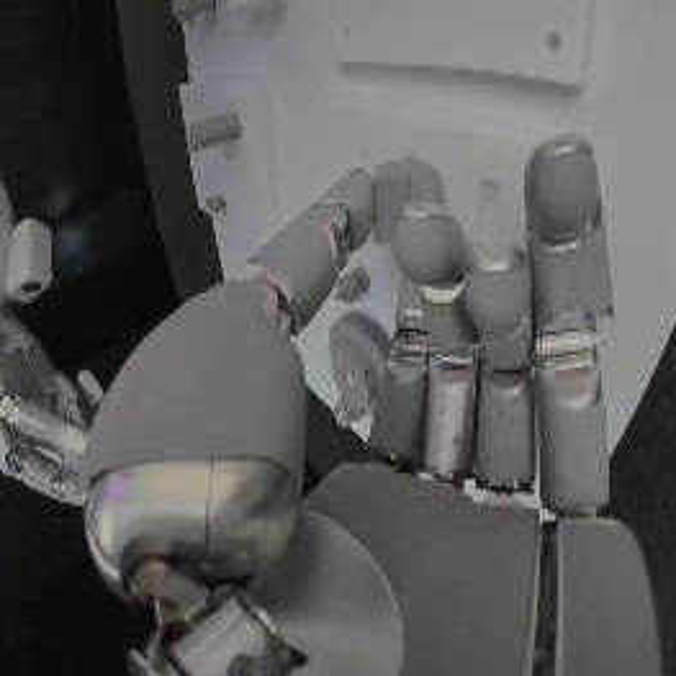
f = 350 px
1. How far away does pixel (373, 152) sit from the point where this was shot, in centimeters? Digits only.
15.2
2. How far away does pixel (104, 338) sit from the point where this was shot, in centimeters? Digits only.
109.2
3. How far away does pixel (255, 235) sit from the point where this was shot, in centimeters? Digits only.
27.1
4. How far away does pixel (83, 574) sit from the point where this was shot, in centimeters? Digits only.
62.3
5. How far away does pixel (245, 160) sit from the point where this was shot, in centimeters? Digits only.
23.4
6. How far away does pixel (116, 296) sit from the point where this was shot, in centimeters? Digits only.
110.9
